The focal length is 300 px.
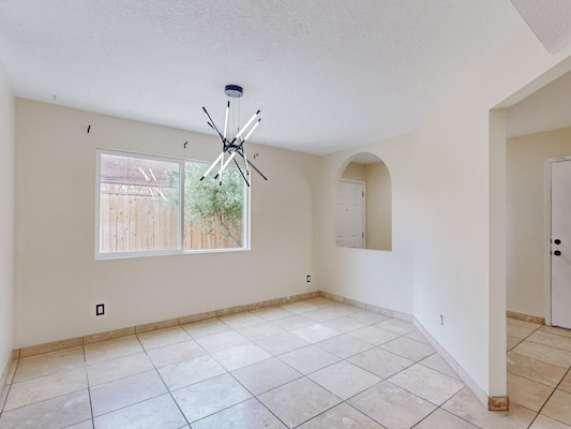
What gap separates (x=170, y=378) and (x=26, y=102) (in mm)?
2876

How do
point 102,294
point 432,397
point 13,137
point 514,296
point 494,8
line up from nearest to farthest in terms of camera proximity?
point 494,8, point 432,397, point 13,137, point 102,294, point 514,296

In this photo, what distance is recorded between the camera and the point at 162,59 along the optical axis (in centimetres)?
217

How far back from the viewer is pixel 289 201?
15.8 ft

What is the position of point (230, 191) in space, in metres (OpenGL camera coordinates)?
(-0.78, 0.32, -4.29)

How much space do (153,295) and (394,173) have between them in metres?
3.43

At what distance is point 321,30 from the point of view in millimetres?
1853

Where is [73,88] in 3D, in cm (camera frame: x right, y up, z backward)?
(-185, 109, -262)

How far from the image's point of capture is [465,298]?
249 centimetres

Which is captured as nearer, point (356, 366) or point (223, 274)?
point (356, 366)

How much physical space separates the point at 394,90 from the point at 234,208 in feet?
8.36

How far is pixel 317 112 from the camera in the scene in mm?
3212

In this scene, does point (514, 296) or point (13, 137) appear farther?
point (514, 296)

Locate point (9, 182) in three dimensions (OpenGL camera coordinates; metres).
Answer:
(-2.36, 0.27, -2.55)

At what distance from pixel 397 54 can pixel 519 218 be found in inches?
126

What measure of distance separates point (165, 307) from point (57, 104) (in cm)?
243

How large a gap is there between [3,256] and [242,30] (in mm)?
2493

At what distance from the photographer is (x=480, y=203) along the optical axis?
7.46 ft

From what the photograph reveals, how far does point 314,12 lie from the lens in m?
1.70

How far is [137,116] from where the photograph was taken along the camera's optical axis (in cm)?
331

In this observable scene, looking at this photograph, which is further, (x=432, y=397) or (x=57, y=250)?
(x=57, y=250)

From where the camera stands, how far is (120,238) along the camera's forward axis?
340 centimetres

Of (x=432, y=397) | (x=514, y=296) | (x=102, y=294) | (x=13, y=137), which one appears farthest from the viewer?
(x=514, y=296)
